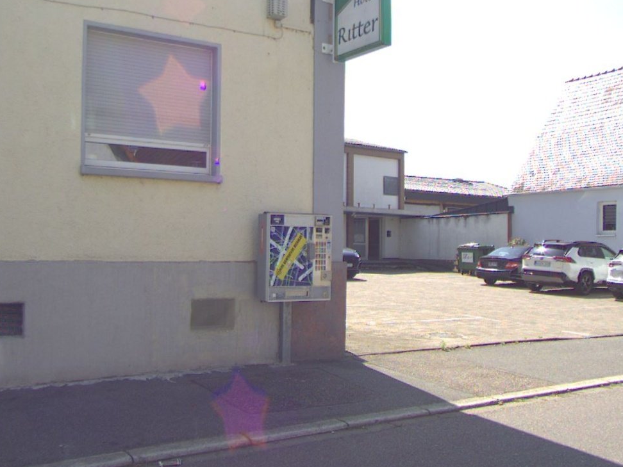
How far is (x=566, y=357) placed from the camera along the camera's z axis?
9.08m

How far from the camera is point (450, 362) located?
27.1 ft

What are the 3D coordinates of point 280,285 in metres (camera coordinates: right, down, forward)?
(-0.38, 0.59, 7.48)

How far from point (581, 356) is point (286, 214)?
15.3ft

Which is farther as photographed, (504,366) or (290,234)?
(504,366)

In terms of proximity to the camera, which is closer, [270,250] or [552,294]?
[270,250]

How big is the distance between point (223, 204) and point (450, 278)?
675 inches

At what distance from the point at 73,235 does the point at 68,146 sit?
0.92 m

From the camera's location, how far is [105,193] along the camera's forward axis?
669 centimetres

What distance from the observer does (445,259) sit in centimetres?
3204

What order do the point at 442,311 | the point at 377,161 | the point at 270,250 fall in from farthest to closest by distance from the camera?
1. the point at 377,161
2. the point at 442,311
3. the point at 270,250

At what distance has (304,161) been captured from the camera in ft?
27.0

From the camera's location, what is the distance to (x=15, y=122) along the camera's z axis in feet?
20.3

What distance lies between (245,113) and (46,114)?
2.42 metres

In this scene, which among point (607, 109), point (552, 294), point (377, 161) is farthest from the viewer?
point (377, 161)

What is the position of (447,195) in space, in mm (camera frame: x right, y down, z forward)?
(8376, -2338, 41150)

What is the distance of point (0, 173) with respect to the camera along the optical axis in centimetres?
607

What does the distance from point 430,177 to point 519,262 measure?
76.1 ft

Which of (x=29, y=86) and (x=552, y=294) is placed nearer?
(x=29, y=86)

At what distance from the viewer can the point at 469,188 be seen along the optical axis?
1666 inches

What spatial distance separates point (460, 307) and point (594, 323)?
8.86ft

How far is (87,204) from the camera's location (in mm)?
6594

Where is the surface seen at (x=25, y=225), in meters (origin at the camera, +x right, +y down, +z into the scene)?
(-2.95, -0.09, 6.20)
